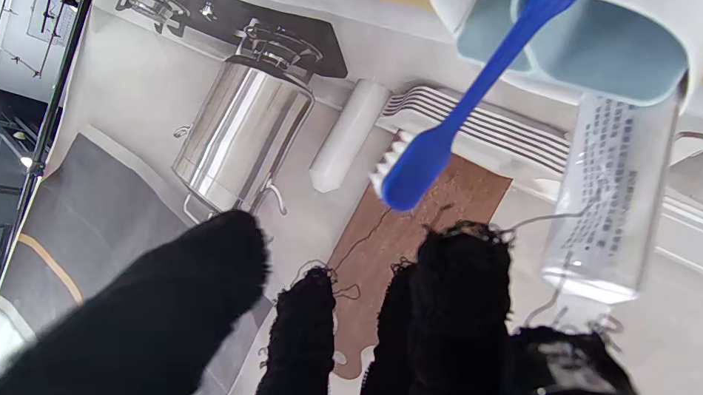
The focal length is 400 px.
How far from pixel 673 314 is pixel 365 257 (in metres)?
0.359

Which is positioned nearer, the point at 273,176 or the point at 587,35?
the point at 587,35

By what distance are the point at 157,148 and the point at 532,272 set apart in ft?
2.425

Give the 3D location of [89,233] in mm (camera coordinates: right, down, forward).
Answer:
(-585, 82, 925)

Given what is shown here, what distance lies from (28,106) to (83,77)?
5377 millimetres

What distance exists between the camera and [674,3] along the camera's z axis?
0.102m

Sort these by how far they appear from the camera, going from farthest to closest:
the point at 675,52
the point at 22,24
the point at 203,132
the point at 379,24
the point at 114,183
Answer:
the point at 22,24 > the point at 114,183 > the point at 203,132 > the point at 379,24 > the point at 675,52

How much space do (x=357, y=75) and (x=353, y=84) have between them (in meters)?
0.016

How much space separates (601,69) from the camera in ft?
0.448

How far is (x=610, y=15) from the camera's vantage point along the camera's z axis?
0.135 meters

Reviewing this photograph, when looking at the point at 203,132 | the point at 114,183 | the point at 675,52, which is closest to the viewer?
the point at 675,52

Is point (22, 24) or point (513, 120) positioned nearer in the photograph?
point (513, 120)

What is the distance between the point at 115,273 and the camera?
860 millimetres

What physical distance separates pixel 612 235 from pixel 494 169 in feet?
1.276

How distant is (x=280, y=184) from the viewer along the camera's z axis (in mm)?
640

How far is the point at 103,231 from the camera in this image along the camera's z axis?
899 millimetres

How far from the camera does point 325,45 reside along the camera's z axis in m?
0.648

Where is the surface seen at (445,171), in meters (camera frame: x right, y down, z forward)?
(0.123, -0.032, 0.525)

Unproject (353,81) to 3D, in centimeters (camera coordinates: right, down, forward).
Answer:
(0.4, -16.5, 60.1)

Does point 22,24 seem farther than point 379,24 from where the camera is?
Yes

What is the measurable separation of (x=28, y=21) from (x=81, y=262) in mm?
5881

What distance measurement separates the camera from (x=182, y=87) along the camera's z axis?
0.830m

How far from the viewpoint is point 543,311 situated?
0.451 m
